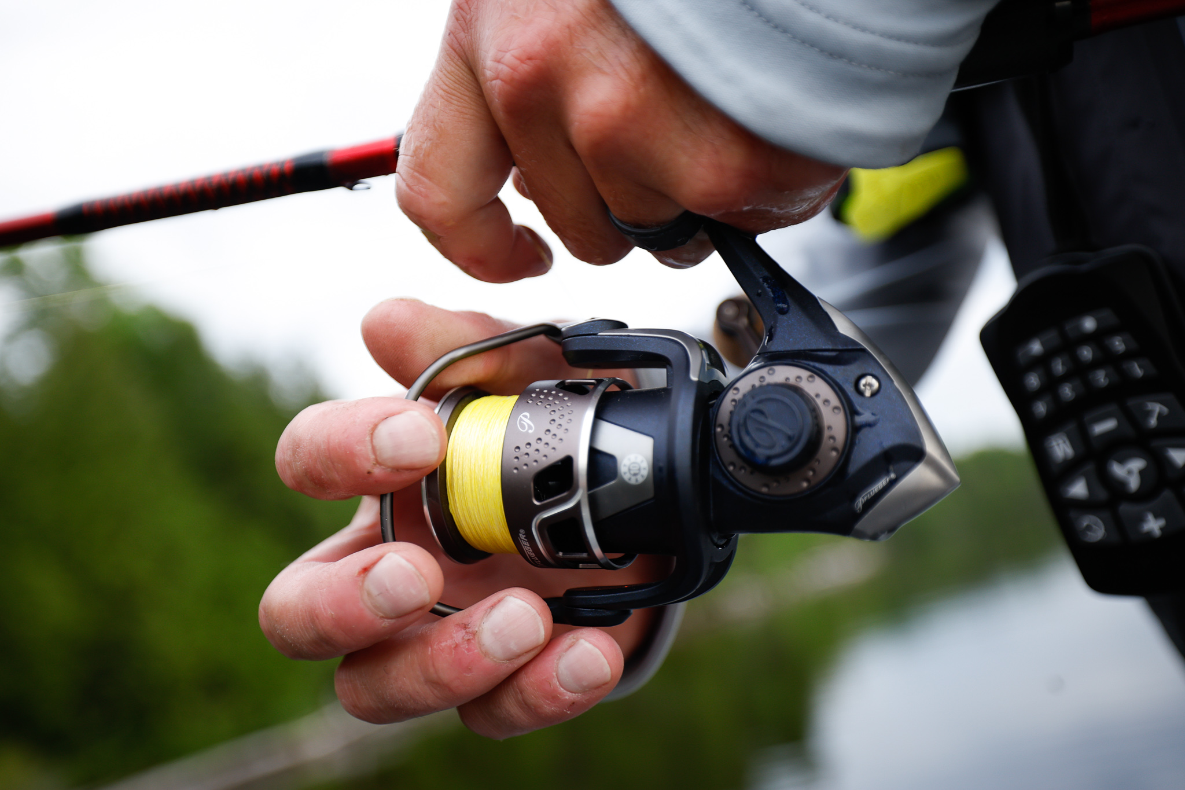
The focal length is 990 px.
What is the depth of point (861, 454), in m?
0.201
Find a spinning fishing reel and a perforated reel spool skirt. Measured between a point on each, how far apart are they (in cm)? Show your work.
Spinning fishing reel: pixel (679, 447), depth ≈ 20.9 cm
Perforated reel spool skirt: pixel (533, 475), depth ≈ 22.4 cm
Difference in the image plane ≈ 3.2 cm
Depth difference = 22.4 - 20.9 = 1.5 cm
Straight-line distance = √(difference in the image plane² + depth difference²) = √(3.2² + 1.5²) = 3.5 cm
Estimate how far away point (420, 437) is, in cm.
21.9
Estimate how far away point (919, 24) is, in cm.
17.9
